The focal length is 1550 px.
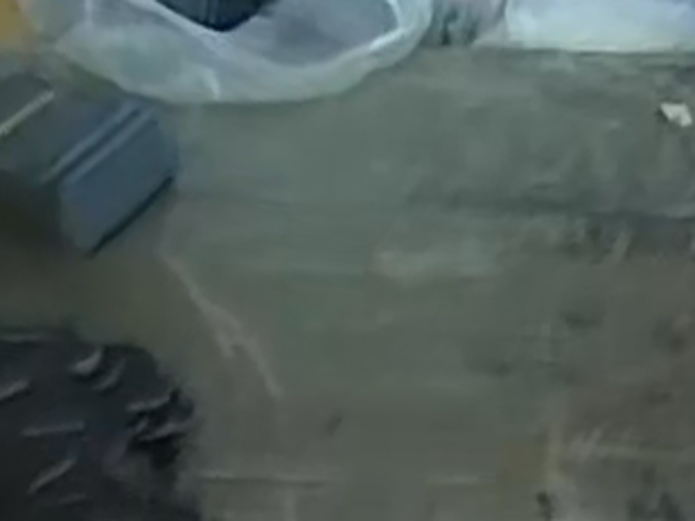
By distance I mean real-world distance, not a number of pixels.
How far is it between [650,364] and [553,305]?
5.2 centimetres

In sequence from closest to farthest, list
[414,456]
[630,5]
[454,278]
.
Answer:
[414,456]
[454,278]
[630,5]

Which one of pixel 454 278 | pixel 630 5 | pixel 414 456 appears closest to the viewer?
pixel 414 456

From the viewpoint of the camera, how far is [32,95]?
703 millimetres

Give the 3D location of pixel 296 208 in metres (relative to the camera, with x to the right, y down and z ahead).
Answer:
(-0.022, -0.023, 0.706)

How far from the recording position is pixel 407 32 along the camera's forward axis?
632 millimetres

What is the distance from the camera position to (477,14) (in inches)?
31.29

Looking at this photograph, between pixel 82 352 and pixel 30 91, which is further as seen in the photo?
pixel 30 91

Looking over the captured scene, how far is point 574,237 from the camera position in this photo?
65.9cm

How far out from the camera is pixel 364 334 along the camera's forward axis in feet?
2.070

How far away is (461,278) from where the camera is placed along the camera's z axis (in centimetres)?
64.8

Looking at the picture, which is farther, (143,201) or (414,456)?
(143,201)

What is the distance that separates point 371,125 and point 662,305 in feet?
0.601

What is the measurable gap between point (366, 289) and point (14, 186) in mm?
153

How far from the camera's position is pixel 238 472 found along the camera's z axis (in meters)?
0.567

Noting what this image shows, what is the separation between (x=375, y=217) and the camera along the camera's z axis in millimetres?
698

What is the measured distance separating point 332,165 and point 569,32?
0.142 meters

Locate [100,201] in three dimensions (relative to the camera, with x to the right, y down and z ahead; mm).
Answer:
(-104, -25, 680)

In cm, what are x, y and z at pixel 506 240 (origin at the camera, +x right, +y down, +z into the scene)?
(6.8, -0.9, 66.6)

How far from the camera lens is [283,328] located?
0.628m

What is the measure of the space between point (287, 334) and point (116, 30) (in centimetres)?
21.9

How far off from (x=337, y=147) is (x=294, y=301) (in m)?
0.111
